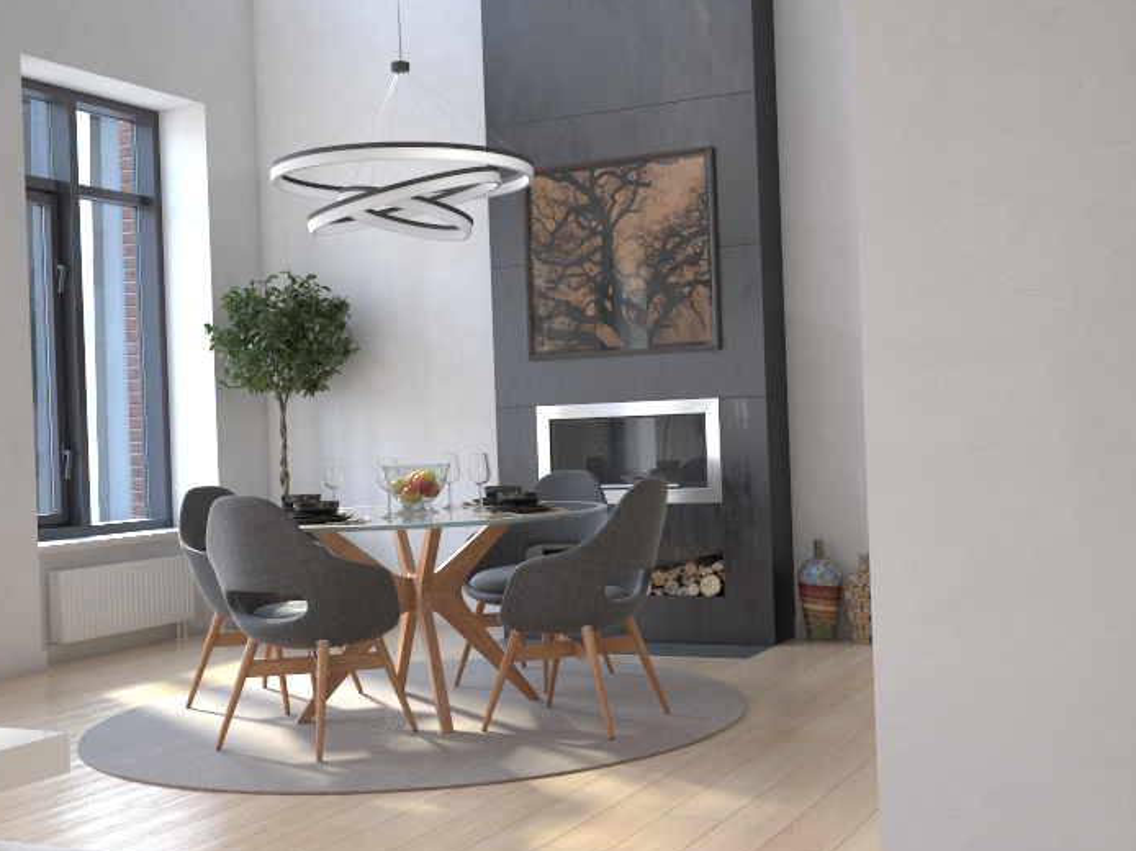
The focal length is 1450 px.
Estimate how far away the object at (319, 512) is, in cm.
513.7
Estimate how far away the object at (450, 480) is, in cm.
586.7
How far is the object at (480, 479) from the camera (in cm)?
555.3
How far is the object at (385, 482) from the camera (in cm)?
531.9
